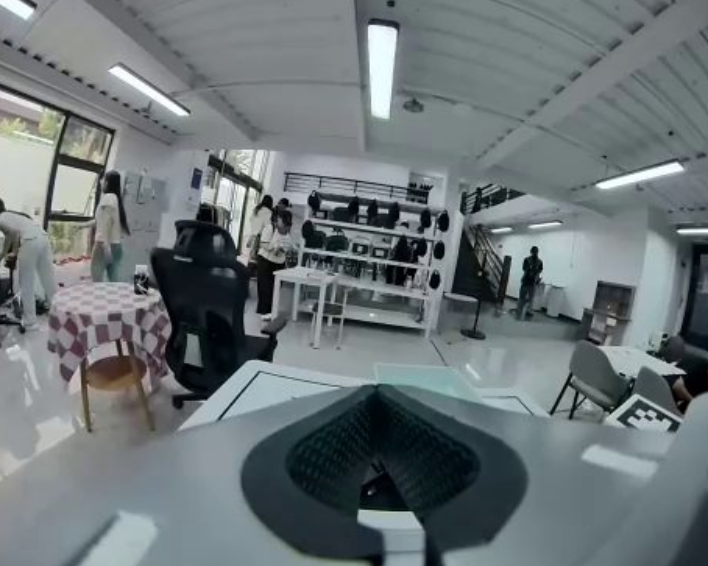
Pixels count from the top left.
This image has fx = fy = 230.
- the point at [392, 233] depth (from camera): 10.3 feet
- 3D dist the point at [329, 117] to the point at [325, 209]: 4.2 feet
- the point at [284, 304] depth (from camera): 12.1 feet
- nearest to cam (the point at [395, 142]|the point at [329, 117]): the point at [329, 117]
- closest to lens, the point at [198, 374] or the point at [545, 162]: the point at [198, 374]
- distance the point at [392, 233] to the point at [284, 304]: 6.6 feet
